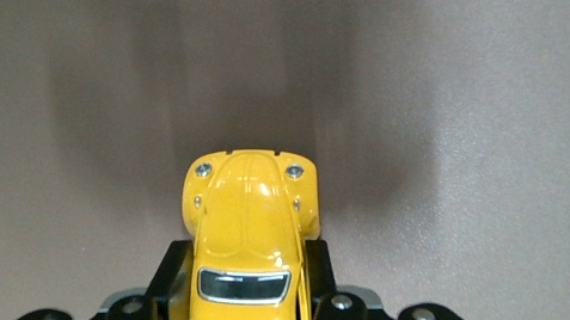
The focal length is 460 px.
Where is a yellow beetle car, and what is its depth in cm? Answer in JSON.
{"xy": [249, 200], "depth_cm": 14.4}
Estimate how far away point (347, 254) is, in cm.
16.8
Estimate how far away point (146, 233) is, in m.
0.177
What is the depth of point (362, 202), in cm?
16.4
